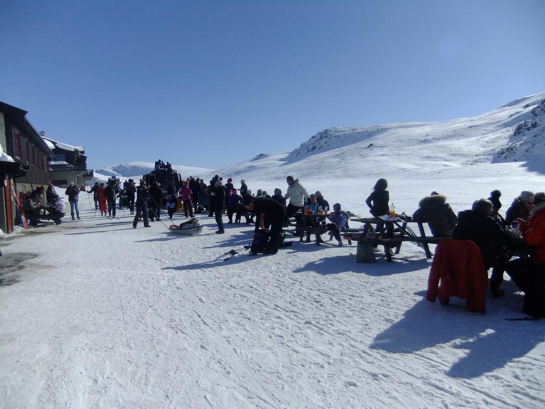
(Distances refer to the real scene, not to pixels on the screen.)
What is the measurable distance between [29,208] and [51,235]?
4.24m

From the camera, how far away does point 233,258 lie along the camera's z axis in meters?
8.39

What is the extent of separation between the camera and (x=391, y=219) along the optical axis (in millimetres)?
7746

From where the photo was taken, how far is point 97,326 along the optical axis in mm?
4638

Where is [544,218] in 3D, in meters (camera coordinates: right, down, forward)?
(3.18, 0.17, 4.45)

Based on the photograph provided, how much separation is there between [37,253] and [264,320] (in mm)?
7326

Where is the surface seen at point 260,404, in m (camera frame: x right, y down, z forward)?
(-0.09, 1.58, 3.01)

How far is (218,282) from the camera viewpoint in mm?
6493

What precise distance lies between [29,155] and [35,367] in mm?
24330

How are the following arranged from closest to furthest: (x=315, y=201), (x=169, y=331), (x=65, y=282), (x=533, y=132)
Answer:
(x=169, y=331), (x=65, y=282), (x=315, y=201), (x=533, y=132)

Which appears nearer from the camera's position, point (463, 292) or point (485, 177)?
point (463, 292)

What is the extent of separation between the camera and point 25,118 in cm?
2053

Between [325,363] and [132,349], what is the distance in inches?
78.7

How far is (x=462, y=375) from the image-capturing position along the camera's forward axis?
3.28 meters

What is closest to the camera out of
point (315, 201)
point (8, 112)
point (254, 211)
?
point (254, 211)

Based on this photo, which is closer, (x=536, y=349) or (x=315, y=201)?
(x=536, y=349)

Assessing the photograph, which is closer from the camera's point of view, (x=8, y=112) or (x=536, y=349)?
(x=536, y=349)

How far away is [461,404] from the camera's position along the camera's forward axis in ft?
9.50

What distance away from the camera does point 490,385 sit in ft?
10.2

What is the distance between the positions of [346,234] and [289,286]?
2.52 meters

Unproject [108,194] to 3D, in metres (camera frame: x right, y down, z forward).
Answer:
(-8.21, -0.48, 19.11)

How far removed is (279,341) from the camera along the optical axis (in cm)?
411

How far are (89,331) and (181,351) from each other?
131 centimetres
